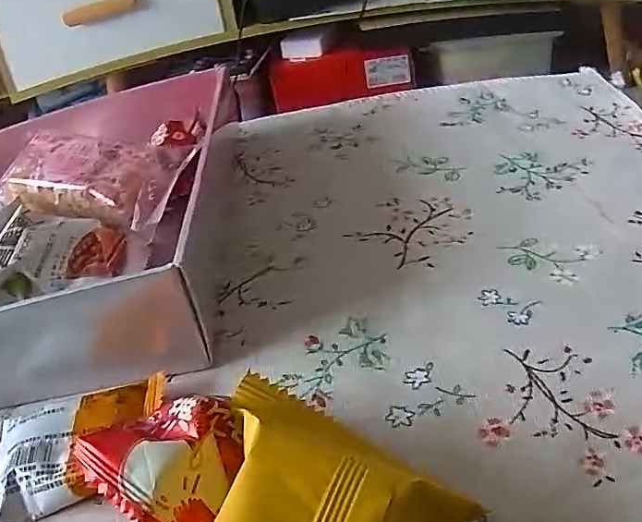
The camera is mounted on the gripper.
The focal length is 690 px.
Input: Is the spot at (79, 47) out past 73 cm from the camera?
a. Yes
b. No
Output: a
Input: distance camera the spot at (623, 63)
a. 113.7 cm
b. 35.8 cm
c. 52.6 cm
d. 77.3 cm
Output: a
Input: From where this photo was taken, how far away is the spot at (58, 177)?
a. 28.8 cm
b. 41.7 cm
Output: a
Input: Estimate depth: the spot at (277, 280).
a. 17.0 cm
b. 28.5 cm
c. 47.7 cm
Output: b
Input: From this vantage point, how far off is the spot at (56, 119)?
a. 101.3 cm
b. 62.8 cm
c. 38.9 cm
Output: c
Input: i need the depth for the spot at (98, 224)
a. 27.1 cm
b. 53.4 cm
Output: a
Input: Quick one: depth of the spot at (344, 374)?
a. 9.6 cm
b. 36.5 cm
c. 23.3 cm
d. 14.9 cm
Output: c
